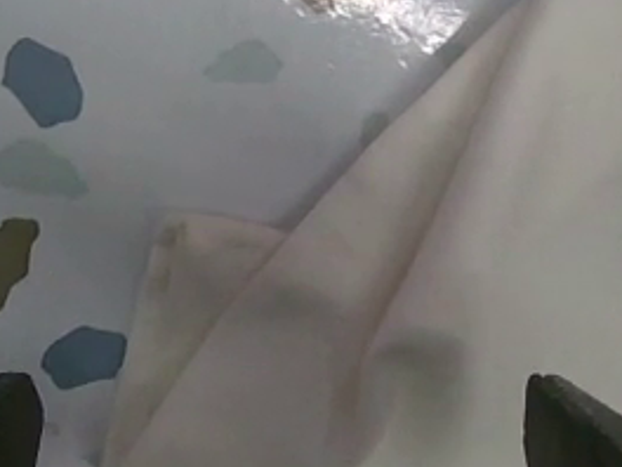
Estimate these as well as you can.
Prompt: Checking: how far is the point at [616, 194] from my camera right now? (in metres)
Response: That's 0.192 metres.

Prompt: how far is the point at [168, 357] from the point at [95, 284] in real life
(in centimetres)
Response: The distance is about 2.0 centimetres.

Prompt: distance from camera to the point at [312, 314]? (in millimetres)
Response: Depth: 181 millimetres.

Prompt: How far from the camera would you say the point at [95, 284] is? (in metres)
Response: About 0.171 metres.

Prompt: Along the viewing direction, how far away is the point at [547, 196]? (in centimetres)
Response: The depth is 18.7 centimetres.

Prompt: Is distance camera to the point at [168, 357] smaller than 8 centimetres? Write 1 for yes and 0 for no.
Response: 0

